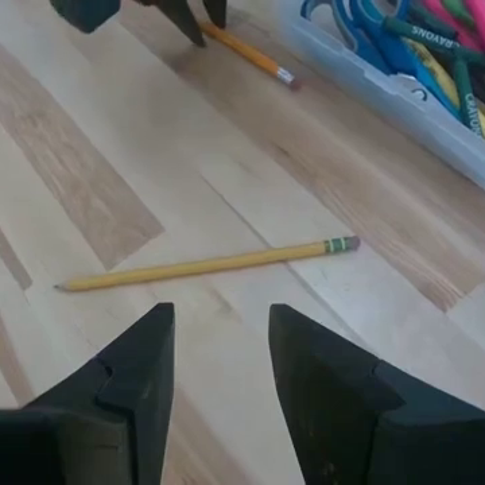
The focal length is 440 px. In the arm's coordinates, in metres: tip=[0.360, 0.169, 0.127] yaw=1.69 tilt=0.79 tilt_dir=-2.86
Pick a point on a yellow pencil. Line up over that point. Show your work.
Yellow pencil: pixel (340, 244)
Going straight down, the gripper lands at: (242, 384)
Offset right in the picture ≈ 0.063 m
Offset up in the picture ≈ 0.079 m
Picture right, in the arm's axes = (cos(yaw), sin(yaw)) = (cos(1.69), sin(1.69)) = (-0.119, 0.993)
Picture up, in the arm's axes = (-sin(yaw), cos(yaw)) = (-0.993, -0.119)
Move = offset right * picture right + offset up * picture up = 0.063 * (-0.119, 0.993) + 0.079 * (-0.993, -0.119) = (-0.086, 0.053) m
Goal = tip + move = (0.360, 0.169) + (-0.086, 0.053) = (0.274, 0.222) m
Distance to move = sqrt((-0.086)^2 + 0.053^2) = 0.101 m
Already lined up (within 0.02 m)? 0.101 >= 0.02, so no
